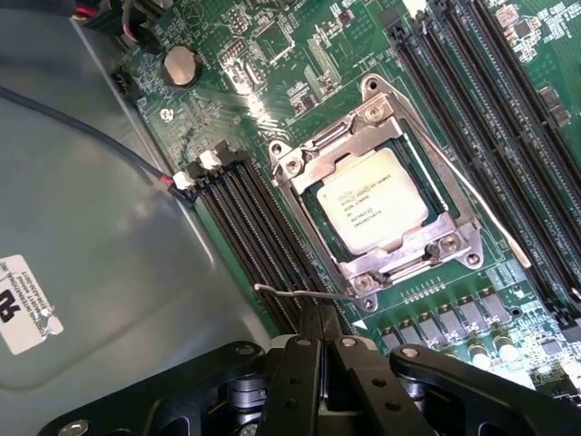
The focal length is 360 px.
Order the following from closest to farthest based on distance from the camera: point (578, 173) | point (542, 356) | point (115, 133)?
point (578, 173) < point (542, 356) < point (115, 133)

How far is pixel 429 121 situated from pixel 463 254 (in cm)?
6.4

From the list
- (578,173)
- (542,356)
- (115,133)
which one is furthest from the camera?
(115,133)

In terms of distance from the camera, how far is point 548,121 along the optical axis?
144 millimetres

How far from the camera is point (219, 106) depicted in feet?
0.634

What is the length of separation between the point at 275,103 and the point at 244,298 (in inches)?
4.39

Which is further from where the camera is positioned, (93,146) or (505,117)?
(93,146)

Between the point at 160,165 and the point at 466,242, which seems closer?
the point at 466,242

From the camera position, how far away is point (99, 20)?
0.561 feet

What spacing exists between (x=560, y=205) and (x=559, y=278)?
0.032 m

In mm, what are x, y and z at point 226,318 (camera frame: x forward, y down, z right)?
(194, 52, -35)

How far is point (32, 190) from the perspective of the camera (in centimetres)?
13.4

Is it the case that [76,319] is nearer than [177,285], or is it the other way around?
[76,319]

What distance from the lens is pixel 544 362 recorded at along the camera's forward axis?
0.547ft

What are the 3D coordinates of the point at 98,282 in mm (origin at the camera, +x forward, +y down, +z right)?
(139, 24, -75)

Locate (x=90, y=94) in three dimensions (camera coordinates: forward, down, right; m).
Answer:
(0.187, -0.067, -0.105)

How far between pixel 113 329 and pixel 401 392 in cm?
10.8

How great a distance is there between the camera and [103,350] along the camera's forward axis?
129 mm

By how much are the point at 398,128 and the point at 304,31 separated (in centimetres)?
6.6

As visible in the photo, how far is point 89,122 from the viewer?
6.95 inches

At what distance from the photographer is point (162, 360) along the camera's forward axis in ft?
0.485

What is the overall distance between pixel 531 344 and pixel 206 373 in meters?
0.156

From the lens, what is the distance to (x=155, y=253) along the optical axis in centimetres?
17.2
